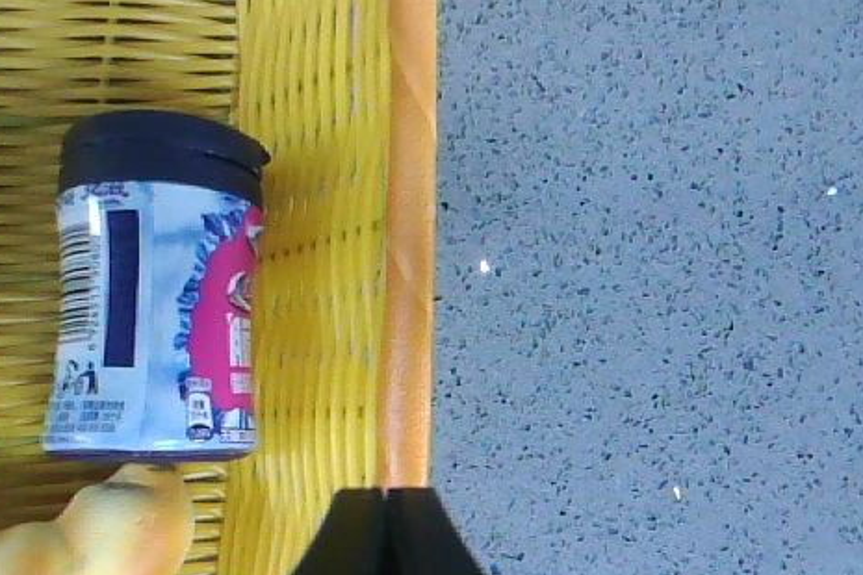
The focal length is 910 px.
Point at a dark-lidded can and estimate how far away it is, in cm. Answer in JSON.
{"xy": [158, 186], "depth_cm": 20.6}
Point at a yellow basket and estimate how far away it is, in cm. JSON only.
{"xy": [277, 21], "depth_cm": 24.8}
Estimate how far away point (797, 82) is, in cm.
30.9
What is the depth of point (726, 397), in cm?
29.3
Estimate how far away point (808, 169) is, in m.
0.306
